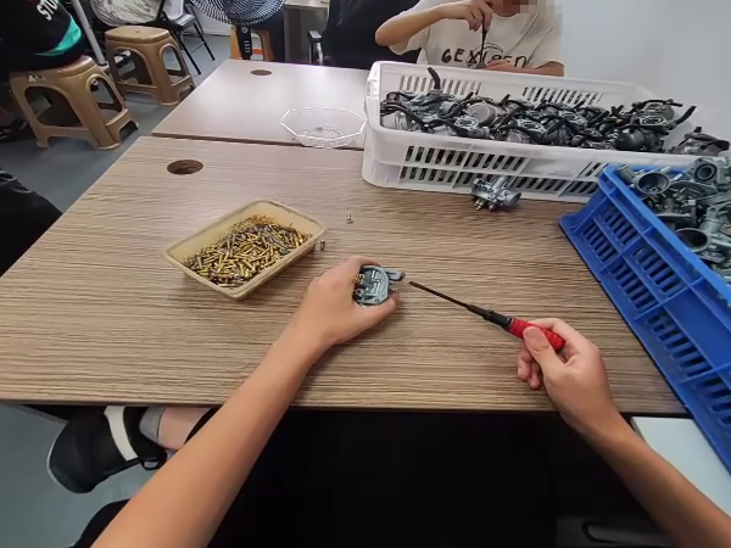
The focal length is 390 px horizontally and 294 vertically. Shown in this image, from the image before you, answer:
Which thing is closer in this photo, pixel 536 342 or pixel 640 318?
pixel 536 342

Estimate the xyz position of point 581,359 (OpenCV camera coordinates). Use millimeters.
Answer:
(204, 104, 390)

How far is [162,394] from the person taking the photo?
0.390 meters

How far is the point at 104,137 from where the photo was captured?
1.768m

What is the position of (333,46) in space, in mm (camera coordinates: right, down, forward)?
(-145, -1379, 1606)

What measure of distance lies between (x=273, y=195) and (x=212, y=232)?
0.705 feet

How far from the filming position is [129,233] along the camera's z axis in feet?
1.767

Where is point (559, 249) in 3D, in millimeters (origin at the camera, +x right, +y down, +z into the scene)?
(305, -53, 617)

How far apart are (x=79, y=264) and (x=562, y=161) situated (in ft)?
2.358

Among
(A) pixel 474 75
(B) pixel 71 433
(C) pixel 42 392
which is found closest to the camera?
(C) pixel 42 392

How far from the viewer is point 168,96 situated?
2.147 meters

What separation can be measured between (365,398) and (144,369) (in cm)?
22.5

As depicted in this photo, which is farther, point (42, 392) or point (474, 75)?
point (474, 75)

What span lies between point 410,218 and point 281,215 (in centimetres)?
21.8

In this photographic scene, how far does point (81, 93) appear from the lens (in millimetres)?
1638

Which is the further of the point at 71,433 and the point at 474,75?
the point at 474,75

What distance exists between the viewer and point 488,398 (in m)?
0.423

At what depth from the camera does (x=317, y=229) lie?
50.0cm

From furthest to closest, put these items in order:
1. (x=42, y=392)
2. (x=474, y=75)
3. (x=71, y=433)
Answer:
(x=474, y=75) → (x=71, y=433) → (x=42, y=392)

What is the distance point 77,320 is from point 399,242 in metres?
0.417

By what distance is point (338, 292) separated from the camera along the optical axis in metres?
0.424

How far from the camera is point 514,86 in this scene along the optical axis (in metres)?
0.836

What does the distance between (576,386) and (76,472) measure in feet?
1.812
